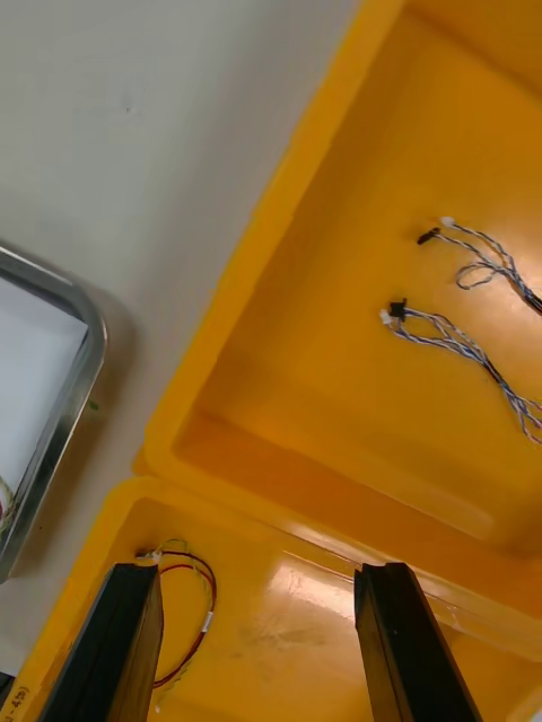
Input: What's the range from the camera to the point at x=448, y=344?
a) 32 millimeters
b) 68 millimeters
c) 296 millimeters
d) 142 millimeters
Output: c
Input: From the camera's point of view, how much farther is the point at x=164, y=690 than the point at x=407, y=42?
a) 103 millimeters
b) 149 millimeters
c) 71 millimeters
Output: b
Input: Under 800 millimeters from the camera, the point at x=186, y=571?
a) No
b) Yes
Output: b
Input: Is the point at x=137, y=433 located more distant from the camera compared to the point at x=281, y=96?
a) No
b) Yes
Output: b
Input: Please report the distance between the lens and the point at x=180, y=480.
a) 158 millimeters
b) 408 millimeters
c) 254 millimeters
d) 98 millimeters
Output: c
Input: Say how far the point at x=137, y=433 is from the point at x=186, y=571.
a) 124 millimeters
b) 270 millimeters
c) 57 millimeters
d) 26 millimeters
Output: a
